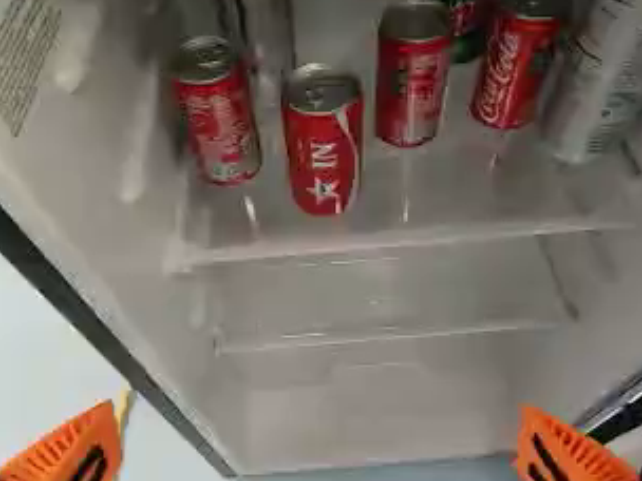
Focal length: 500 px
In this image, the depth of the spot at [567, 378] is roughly 57.0 cm.
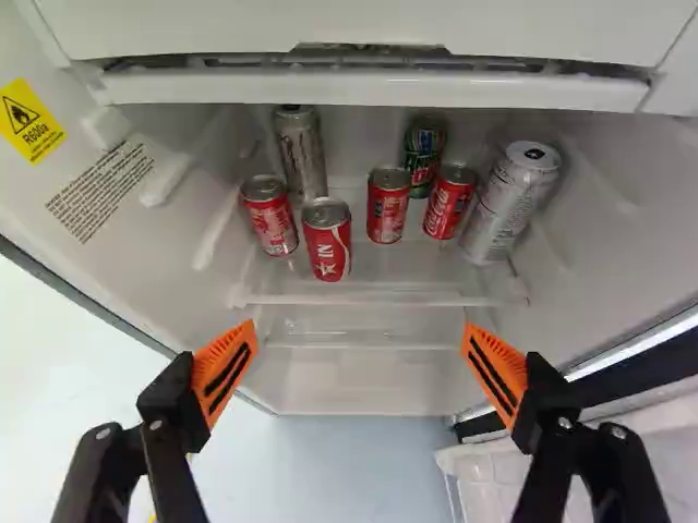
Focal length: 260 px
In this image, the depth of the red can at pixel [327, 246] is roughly 30.1 cm.
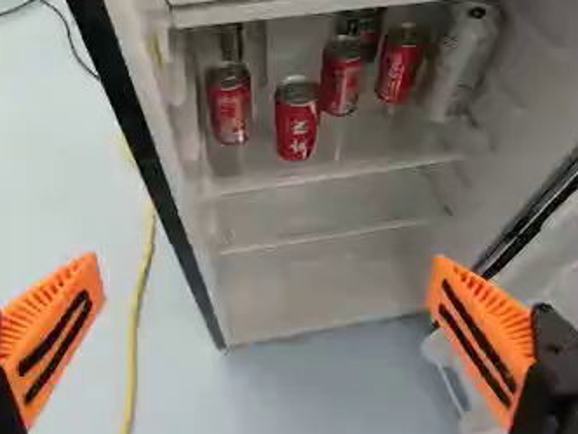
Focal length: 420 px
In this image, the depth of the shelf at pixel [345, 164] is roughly 56.8 cm.
